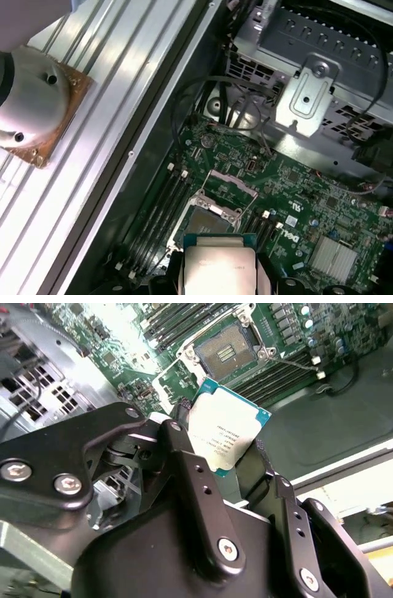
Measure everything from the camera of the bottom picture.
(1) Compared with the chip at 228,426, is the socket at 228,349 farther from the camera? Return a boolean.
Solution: true
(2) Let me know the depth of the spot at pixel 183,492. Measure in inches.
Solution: Looks like 3.1 inches.
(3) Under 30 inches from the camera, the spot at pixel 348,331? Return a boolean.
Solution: true
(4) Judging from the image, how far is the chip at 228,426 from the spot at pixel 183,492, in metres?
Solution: Best guess: 0.073 metres.
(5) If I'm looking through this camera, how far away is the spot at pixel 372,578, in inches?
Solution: 3.4 inches.
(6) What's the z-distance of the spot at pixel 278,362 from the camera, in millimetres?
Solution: Approximately 292 millimetres.
